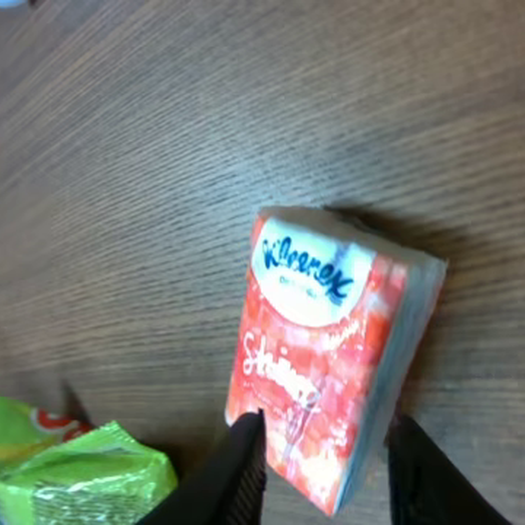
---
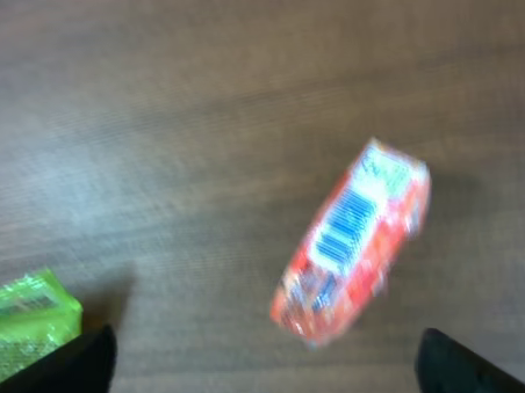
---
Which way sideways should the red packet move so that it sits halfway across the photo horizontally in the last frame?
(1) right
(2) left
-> (2) left
